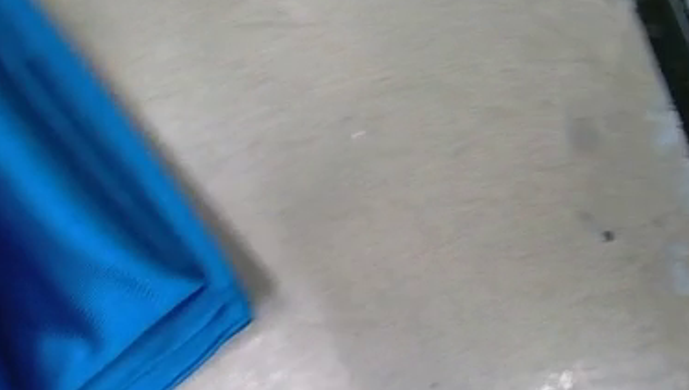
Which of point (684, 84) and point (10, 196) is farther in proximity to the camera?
point (10, 196)

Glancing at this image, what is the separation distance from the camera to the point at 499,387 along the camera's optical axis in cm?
18.9

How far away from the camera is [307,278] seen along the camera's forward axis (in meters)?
0.193

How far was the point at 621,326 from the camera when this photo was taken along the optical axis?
18.2cm

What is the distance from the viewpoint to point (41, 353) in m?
0.202

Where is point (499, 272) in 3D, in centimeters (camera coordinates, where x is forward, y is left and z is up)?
(18.5, -3.5, -1.8)

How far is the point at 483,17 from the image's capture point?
0.178 meters

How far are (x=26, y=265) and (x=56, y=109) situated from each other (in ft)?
0.132

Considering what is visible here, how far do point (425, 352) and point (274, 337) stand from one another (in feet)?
0.124

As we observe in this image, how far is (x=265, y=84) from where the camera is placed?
0.189 m

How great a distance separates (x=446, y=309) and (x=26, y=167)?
0.354ft

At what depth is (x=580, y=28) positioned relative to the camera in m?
0.175

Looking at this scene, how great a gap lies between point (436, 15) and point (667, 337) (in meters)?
0.088

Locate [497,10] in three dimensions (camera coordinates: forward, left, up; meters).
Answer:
(0.177, -0.032, 0.039)

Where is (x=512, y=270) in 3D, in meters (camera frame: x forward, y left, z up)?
(0.184, -0.038, -0.018)

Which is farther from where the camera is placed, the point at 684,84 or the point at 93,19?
the point at 93,19

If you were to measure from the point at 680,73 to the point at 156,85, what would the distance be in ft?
0.382

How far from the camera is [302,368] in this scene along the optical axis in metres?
0.197

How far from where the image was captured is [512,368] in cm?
18.7

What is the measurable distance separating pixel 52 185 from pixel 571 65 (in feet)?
0.406
